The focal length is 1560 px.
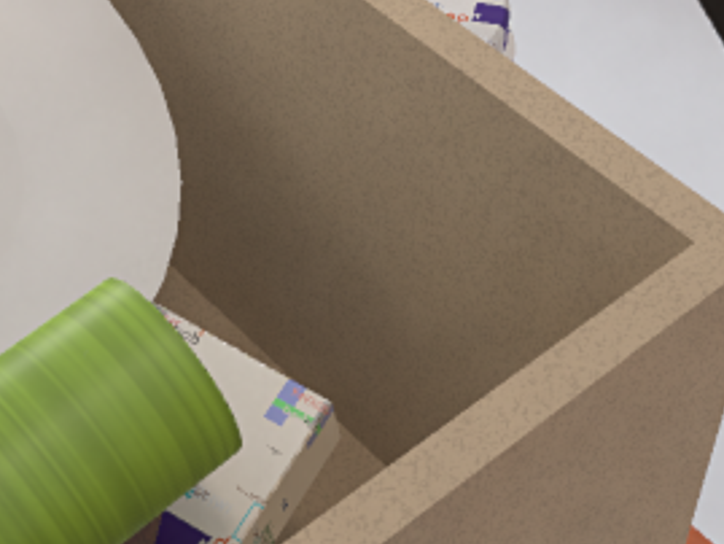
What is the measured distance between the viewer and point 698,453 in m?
0.441

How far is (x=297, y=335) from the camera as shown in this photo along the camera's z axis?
60.5 cm

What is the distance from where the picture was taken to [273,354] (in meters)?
0.633

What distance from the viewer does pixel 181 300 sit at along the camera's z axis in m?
0.659

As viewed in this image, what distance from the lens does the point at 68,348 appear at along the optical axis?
374 millimetres

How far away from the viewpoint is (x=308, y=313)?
587 mm

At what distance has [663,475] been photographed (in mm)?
430

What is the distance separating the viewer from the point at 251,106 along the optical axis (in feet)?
1.764

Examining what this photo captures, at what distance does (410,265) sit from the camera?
506 mm
